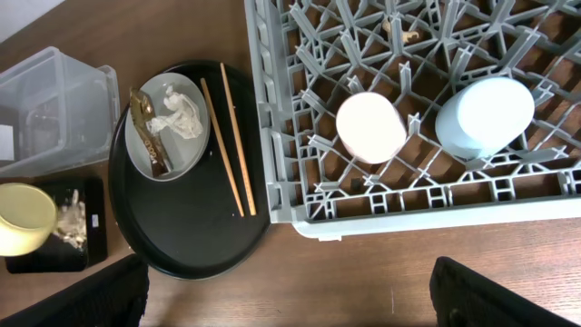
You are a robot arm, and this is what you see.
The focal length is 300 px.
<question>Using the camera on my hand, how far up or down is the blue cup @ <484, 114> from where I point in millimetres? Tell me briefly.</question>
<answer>The blue cup @ <484, 114> is 4 mm up.</answer>
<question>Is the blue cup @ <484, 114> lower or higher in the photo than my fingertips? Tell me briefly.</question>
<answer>In the photo, the blue cup @ <484, 114> appears higher than the fingertips.</answer>
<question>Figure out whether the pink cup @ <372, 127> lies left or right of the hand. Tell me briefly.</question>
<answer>right</answer>
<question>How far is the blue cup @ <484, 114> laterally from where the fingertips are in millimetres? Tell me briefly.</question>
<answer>It's 168 mm right.</answer>
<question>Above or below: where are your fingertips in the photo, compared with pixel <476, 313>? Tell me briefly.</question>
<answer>In the photo, the fingertips are above pixel <476, 313>.</answer>
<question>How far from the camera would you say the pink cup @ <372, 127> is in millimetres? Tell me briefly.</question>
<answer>About 286 mm.</answer>
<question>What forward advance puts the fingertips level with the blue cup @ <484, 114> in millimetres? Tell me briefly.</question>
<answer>Roughly 175 mm ahead of the tips.</answer>
